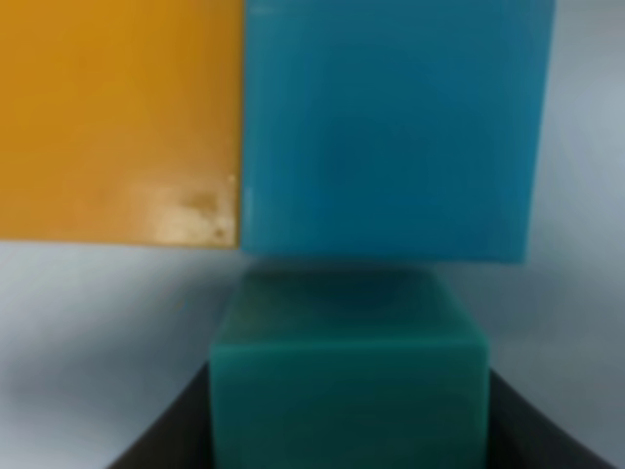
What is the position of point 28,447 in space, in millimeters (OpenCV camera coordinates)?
(-59, 44, 125)

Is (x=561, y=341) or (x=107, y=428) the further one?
(x=561, y=341)

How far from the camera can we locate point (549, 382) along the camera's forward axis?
0.102 m

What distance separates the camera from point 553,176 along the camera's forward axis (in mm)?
121

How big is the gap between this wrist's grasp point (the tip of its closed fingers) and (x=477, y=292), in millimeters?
36

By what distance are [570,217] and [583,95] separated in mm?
24

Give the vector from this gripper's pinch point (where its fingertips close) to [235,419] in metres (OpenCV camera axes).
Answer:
(-0.015, -0.001, -0.025)

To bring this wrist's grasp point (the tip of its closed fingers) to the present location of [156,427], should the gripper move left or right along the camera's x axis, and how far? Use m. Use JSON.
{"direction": "left", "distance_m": 0.029}

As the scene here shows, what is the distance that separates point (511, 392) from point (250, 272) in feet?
0.180

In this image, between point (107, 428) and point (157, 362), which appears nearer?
point (107, 428)

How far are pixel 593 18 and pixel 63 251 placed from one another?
0.114 metres

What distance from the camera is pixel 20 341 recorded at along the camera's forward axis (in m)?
0.122

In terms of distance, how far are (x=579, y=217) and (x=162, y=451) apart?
0.091 m

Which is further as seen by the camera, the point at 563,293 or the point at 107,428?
the point at 563,293

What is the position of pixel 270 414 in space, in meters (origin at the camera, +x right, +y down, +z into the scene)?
(-0.007, 0.028, 0.094)

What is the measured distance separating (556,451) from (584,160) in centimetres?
5.7

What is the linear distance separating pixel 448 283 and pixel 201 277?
0.051 meters

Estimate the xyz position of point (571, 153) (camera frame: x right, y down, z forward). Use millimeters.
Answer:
(52, -16, 120)

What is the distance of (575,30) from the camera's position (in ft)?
0.382

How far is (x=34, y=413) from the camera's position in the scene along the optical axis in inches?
4.90

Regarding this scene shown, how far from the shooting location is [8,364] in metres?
0.122

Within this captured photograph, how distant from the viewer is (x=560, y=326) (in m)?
0.127

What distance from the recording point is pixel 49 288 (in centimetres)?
12.1

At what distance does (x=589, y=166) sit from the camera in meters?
0.121
